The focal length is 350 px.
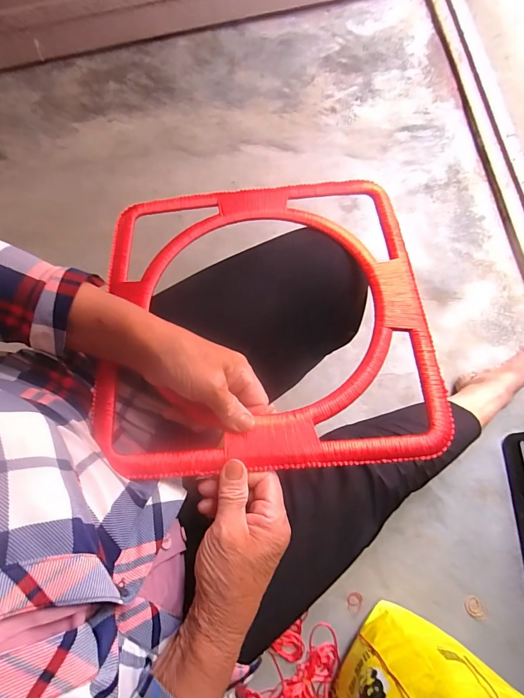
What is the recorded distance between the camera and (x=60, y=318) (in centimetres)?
28.1

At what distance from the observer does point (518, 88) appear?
1.018m

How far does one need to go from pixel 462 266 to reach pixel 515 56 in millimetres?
708

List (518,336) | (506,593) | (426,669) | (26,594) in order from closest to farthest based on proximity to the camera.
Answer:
(26,594), (426,669), (506,593), (518,336)

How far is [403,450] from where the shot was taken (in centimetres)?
31.0

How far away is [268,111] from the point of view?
97.3 centimetres

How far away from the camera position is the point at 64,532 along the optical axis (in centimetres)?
20.7

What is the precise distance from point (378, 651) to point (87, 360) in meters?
0.613

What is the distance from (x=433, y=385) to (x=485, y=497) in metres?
0.539

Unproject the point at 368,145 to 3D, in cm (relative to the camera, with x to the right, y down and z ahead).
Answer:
(27.8, -53.4, 94.3)

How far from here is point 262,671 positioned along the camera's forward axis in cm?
59.2

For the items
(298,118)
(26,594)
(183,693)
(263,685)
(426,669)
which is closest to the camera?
(26,594)

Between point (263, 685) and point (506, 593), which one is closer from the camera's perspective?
point (263, 685)

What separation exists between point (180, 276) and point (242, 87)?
0.915m

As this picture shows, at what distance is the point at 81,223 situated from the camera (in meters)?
0.833

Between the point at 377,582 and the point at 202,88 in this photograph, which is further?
the point at 202,88

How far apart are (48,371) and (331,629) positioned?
0.666m

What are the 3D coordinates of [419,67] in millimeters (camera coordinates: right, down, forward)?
(443, -794, 1025)

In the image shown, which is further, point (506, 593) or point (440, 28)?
point (440, 28)

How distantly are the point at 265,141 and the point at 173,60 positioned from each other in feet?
1.368

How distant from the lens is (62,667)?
173 millimetres

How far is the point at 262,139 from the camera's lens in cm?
93.7

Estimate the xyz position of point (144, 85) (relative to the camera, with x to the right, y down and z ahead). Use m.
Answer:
(-0.339, -0.753, 1.006)
